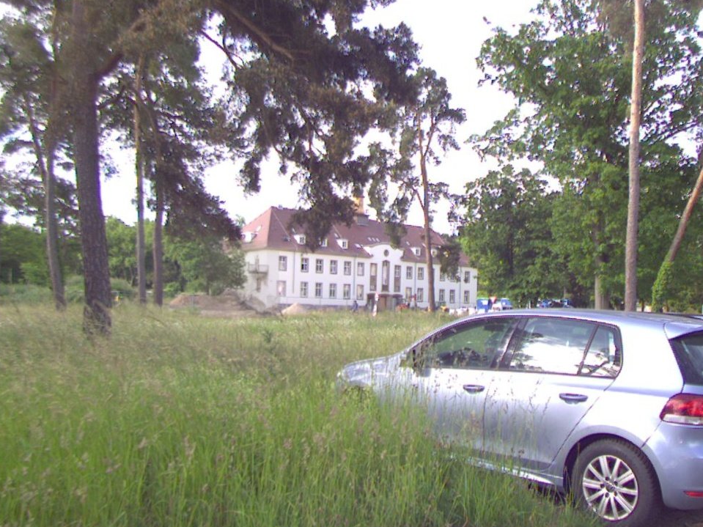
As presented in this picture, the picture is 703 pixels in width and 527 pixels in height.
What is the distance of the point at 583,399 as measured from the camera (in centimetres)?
493

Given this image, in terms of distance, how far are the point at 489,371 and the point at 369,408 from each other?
1.26 m

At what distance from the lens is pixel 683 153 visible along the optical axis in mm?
58535

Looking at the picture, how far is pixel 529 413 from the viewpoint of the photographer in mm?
5164

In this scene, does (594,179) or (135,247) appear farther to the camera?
(594,179)

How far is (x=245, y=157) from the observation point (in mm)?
13413

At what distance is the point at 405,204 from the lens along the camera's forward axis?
65397 millimetres

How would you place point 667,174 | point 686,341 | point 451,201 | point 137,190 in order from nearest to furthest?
point 686,341 < point 137,190 < point 667,174 < point 451,201

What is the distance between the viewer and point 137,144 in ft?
41.7

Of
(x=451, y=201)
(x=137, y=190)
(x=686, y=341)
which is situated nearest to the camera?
(x=686, y=341)

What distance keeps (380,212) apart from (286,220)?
175 feet

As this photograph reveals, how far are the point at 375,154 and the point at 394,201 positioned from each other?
53.4m

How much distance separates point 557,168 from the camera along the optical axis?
172 feet

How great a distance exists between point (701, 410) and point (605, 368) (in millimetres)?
671

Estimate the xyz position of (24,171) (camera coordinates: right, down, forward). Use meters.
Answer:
(-22.49, -6.03, 52.28)

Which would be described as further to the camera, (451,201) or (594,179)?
(451,201)

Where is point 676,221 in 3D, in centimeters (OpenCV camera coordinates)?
(2326, -289, 5092)

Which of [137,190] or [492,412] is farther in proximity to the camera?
[137,190]

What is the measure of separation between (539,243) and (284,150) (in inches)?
2767

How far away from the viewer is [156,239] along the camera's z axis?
48803 millimetres

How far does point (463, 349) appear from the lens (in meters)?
4.88

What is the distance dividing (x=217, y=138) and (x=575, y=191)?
163 feet

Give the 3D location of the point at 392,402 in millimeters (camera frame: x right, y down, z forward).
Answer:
(249, 806, 4324)
